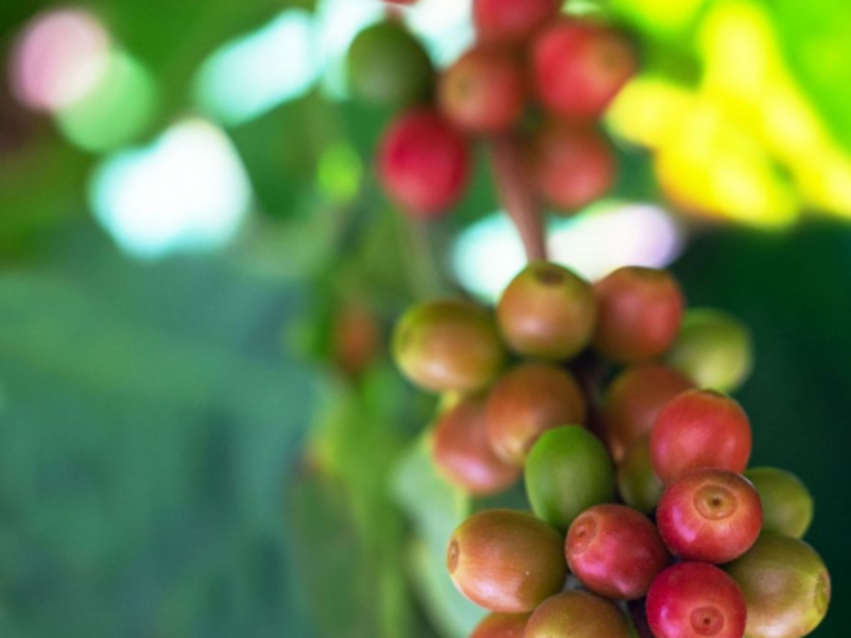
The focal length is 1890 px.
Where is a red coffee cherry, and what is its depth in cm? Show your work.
Position in the image: (506, 561)
Edges: (447, 549), (565, 570)
Apparent size = √((565 − 447)² + (570 − 549)²) = 120 px
Real size ≈ 1.4 cm
Depth = focal length × real size ÷ apparent size = 1890 × 1.4 ÷ 120 = 22.1 cm
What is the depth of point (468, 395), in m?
0.27
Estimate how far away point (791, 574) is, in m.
0.22
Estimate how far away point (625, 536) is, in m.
0.21
